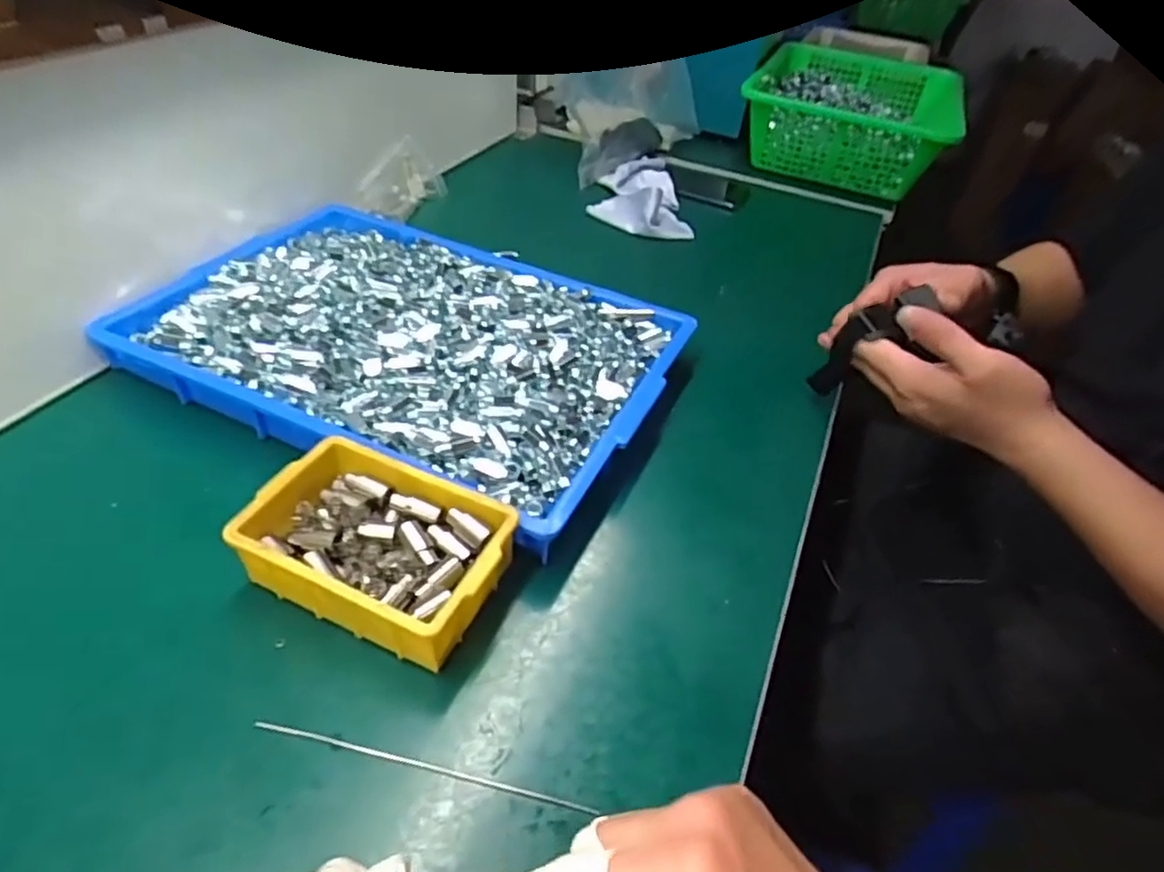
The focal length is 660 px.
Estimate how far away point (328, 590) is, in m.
0.393
